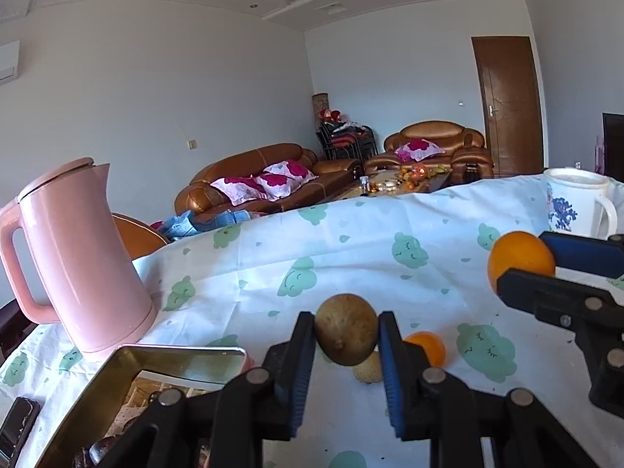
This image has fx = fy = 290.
Question: How far off is the orange near x=517, y=250 from the small brown fruit near x=368, y=371? Roughly is fine.
Answer: approx. 0.13 metres

Question: camera to the round brown-green kiwi-like fruit near x=344, y=319 distance pls
Roughly is fine.
Answer: approx. 0.11 metres

Question: how far away is the small brown fruit near x=368, y=371 from the camera in this shot
Roughly is fine.
Answer: approx. 0.19 metres

